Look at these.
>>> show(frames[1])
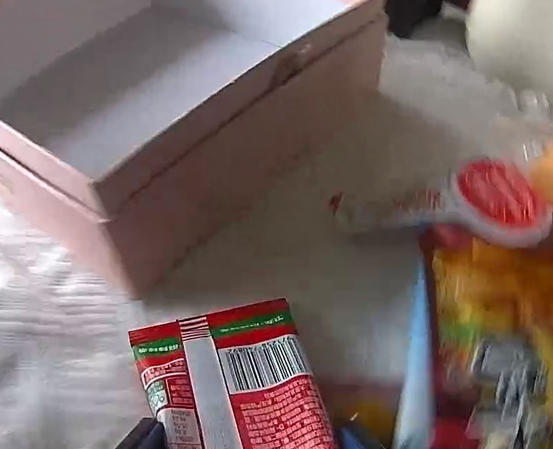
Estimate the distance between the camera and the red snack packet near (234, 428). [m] 0.147 metres
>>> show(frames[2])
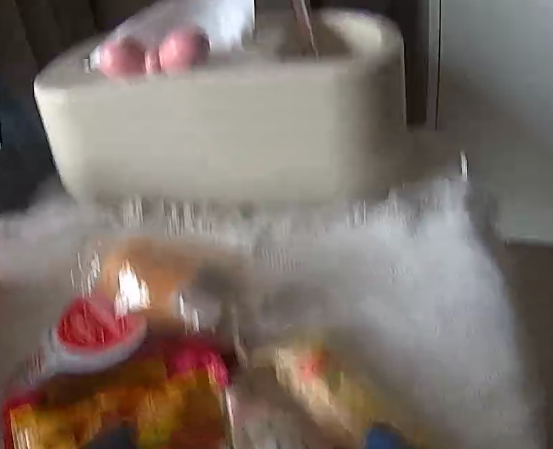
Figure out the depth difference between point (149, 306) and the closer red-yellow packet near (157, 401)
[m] 0.033 metres
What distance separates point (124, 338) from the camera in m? 0.240 metres
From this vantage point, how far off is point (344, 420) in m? 0.191 metres
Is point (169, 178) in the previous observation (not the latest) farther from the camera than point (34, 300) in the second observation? No
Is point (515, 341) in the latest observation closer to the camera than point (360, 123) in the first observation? Yes
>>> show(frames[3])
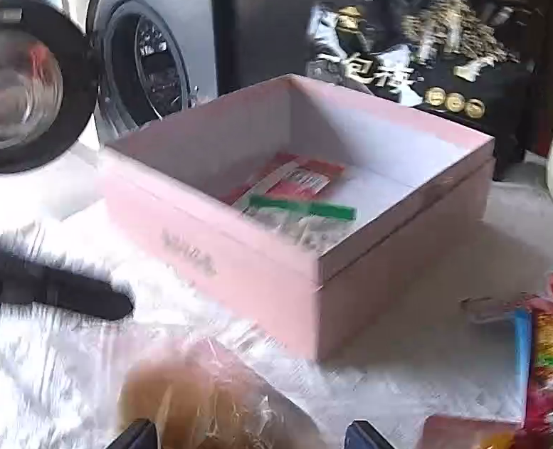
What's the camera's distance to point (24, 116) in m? 1.263 metres
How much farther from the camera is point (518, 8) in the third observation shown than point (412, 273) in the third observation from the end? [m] 0.162 metres
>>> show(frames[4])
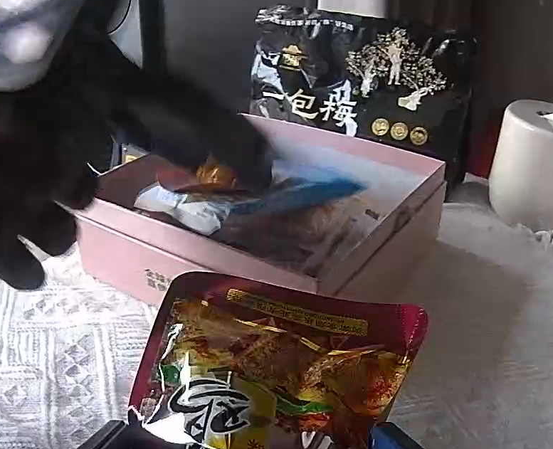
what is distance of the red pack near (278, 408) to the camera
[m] 0.127 metres
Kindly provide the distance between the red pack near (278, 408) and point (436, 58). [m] 0.414 metres
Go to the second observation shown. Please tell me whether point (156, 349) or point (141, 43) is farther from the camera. Point (141, 43)
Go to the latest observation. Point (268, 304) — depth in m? 0.153 metres
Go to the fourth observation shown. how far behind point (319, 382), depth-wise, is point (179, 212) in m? 0.188 metres
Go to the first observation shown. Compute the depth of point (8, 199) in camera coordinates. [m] 0.230 metres
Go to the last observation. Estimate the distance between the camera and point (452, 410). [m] 0.263 metres
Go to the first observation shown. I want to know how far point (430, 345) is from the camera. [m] 0.155 metres
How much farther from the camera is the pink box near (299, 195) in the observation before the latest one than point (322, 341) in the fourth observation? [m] 0.248 metres
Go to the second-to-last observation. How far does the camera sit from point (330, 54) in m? 0.524 metres
